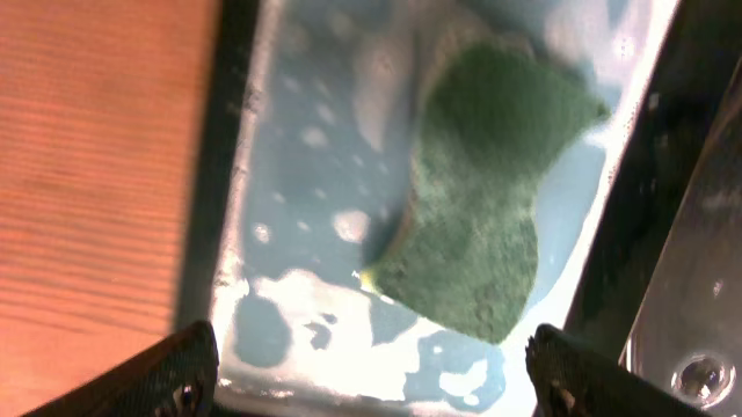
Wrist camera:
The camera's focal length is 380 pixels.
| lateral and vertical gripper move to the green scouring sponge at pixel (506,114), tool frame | Right: 5.1 cm, then up: 4.2 cm |
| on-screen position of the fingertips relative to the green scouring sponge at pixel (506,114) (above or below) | Below |
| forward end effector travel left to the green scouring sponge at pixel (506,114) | 7.5 cm |
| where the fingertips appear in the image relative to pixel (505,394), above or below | Above |
